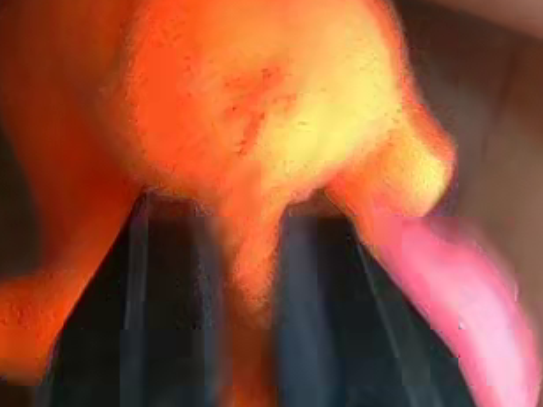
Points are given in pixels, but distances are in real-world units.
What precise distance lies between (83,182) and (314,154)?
0.106ft

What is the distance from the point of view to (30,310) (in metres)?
0.100

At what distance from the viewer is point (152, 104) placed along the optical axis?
3.12 inches

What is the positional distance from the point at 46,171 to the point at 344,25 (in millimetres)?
48

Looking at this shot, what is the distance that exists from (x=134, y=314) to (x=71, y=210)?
34mm

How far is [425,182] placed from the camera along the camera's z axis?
105mm

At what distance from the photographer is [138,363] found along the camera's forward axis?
0.212 ft

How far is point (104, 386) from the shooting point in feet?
0.209

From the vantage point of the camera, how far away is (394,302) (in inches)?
2.96

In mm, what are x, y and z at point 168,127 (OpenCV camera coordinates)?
(-12, -9, 80)

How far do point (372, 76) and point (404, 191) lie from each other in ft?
0.062

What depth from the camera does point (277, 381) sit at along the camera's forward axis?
0.080 m

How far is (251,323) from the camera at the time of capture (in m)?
0.081

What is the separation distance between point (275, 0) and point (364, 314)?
0.039 metres

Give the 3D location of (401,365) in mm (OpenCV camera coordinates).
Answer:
(12, 15, 69)

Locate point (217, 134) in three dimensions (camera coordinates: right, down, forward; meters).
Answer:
(-0.006, -0.008, 0.080)

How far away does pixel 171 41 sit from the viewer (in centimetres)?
8.0

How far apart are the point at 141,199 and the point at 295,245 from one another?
0.060ft
